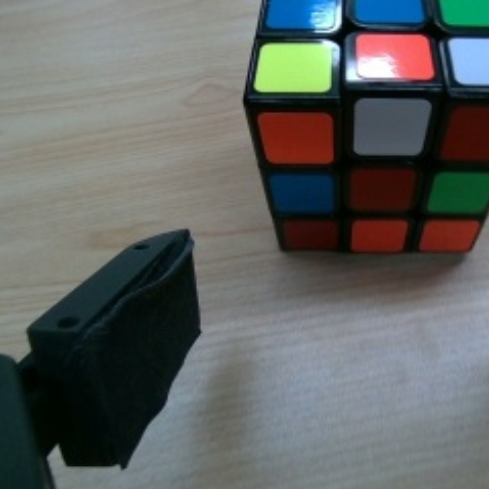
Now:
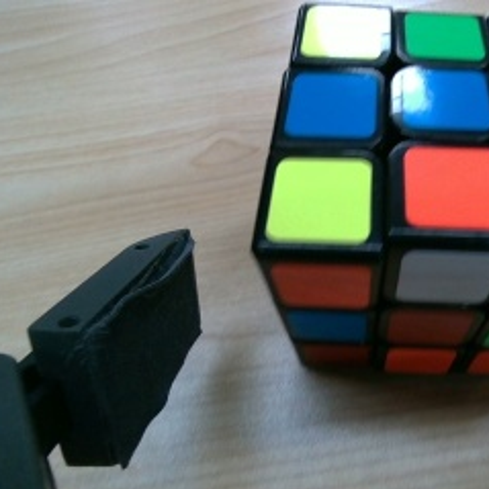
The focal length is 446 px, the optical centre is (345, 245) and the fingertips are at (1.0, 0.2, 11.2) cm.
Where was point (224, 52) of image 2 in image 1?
[206, 14]
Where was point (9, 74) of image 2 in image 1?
[9, 32]
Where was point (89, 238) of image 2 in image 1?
[92, 163]
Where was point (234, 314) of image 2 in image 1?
[224, 216]
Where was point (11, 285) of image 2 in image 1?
[25, 200]
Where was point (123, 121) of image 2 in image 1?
[118, 71]
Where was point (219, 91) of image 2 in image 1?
[204, 45]
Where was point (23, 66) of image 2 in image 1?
[21, 26]
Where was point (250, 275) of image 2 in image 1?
[237, 186]
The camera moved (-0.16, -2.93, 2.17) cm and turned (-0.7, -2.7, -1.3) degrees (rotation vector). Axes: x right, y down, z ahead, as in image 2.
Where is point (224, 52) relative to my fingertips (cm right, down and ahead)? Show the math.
Same point in image 1: (206, 14)
Lens distortion: small
With the camera's turn undone = (206, 14) rotated by (0.7, 2.7, 1.3) degrees = (233, 7)
Disparity in y = 7 − 52 = -45 px
Pixels from centre = 7 − 245 = -238 px
Depth = (focal length × move down − pixels from centre × move ahead) ÷ disparity = (446 × (-2.93) − (-238) × 2.17) ÷ (-45) = (-1306.78 − (-516.46)) ÷ (-45) = -790.32 ÷ (-45) = 17.6 cm
Right of the camera = (x − centre x) × depth ÷ focal length = (224 − 345) × 17.6 ÷ 446 = -4.8 cm
Down from the camera = (y − centre y) × depth ÷ focal length = (52 − 245) × 17.6 ÷ 446 = -7.6 cm
From the fingertips = (right, down, depth) − fingertips = (-4.8, -7.6, 17.6) − (1.0, 0.2, 11.2) = (-5.8, -7.8, 6.4) cm
Between the fingers? no
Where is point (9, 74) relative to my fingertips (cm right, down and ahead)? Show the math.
Same point in image 1: (9, 32)
Lens distortion: small
With the camera's turn undone = (9, 32) rotated by (0.7, 2.7, 1.3) degrees = (44, 25)
Disparity in y = 25 − 74 = -49 px
Pixels from centre = 25 − 245 = -220 px
Depth = (focal length × move down − pixels from centre × move ahead) ÷ disparity = (446 × (-2.93) − (-220) × 2.17) ÷ (-49) = (-1306.78 − (-477.4)) ÷ (-49) = -829.38 ÷ (-49) = 16.9 cm
Right of the camera ≈ -12.9 cm
Down from the camera ≈ -6.6 cm
From the fingertips = (right, down, depth) − fingertips = (-12.9, -6.6, 16.9) − (1.0, 0.2, 11.2) = (-13.9, -6.8, 5.7) cm
Between the fingers? no
